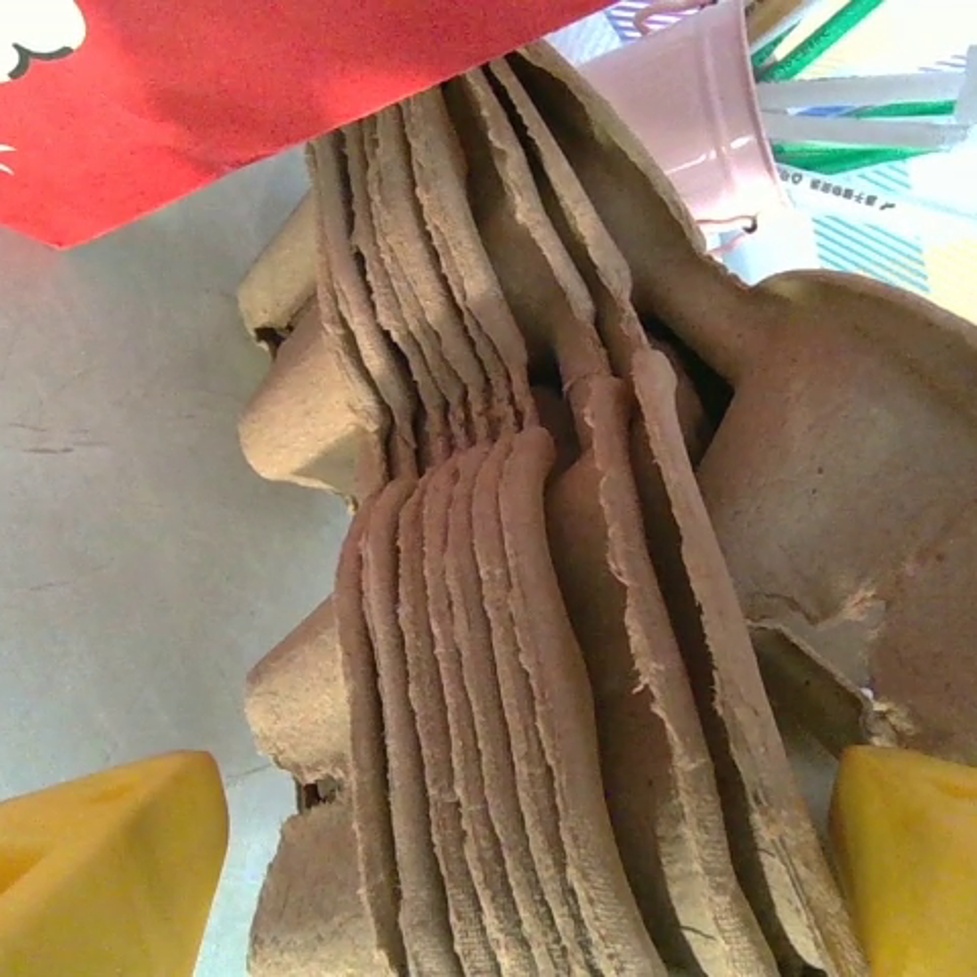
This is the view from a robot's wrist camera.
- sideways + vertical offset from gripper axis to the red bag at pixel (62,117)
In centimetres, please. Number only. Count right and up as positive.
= -7.7, 7.1
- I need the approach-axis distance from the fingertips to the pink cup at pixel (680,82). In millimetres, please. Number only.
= 284
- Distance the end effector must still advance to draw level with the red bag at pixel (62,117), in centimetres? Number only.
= 8.0
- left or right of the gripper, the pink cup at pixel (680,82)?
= right
